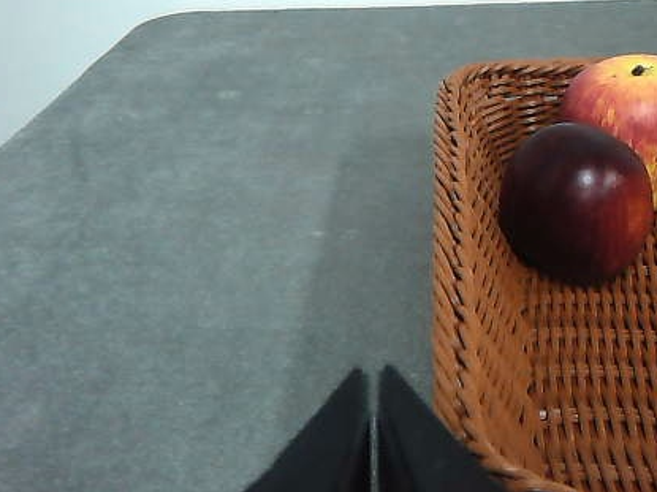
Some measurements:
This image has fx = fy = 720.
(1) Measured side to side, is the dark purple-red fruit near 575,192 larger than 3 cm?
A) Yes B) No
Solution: A
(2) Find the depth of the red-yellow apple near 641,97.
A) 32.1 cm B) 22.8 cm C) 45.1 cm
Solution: A
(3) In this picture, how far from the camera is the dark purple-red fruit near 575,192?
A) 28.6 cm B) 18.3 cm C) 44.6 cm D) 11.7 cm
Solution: A
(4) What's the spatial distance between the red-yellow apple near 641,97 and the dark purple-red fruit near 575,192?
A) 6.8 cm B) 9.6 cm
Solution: A
